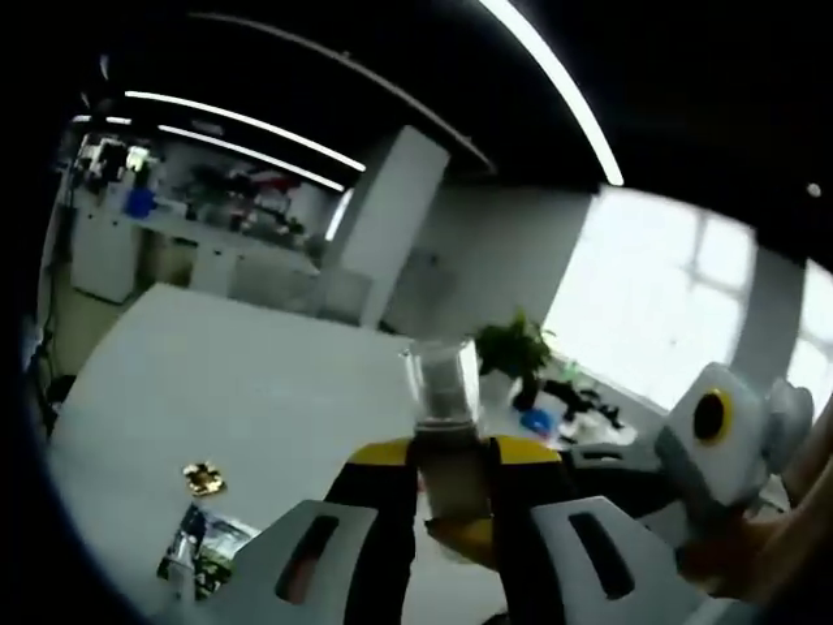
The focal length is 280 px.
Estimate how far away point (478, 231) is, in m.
3.083
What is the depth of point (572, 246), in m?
2.353
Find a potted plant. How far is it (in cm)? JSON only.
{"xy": [513, 350], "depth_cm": 103.2}
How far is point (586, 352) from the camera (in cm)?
213.7
